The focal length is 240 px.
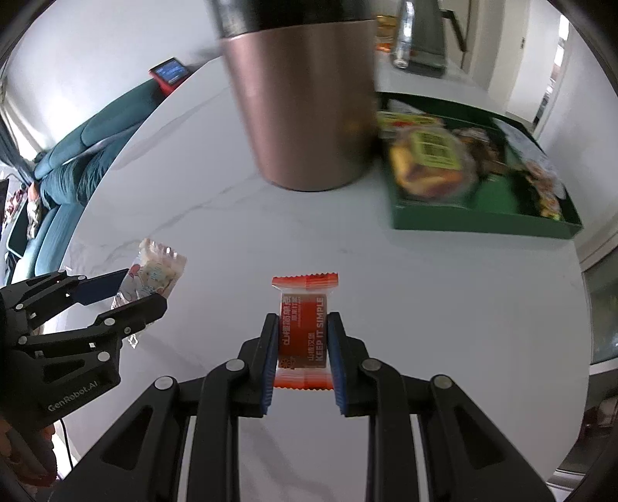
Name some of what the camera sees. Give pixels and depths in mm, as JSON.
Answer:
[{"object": "packet", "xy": [152, 270], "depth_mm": 134}, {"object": "green tray", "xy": [483, 224], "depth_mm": 175}, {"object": "red snack bar", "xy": [303, 328], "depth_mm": 111}]

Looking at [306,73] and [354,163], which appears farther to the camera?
[354,163]

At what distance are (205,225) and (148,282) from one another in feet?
0.367

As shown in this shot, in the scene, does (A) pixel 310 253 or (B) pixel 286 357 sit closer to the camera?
(B) pixel 286 357

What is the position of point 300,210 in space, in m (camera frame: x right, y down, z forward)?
(-0.002, -0.045, 0.222)

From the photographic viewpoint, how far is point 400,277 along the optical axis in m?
0.181

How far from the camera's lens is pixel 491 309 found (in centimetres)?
15.4

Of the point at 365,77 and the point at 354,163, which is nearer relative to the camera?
the point at 365,77

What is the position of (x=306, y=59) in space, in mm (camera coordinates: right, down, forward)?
(3, -133, 117)

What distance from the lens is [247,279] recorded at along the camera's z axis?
7.82 inches

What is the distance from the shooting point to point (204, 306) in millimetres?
192

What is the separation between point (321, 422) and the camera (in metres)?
0.141

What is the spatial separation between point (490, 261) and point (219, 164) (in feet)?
1.065

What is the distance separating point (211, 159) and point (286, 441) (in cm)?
32.4

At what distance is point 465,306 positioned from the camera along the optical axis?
0.161 metres

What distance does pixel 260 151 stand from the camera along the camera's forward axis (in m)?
0.217

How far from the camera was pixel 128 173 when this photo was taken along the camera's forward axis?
0.315m

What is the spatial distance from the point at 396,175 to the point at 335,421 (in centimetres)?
20.1
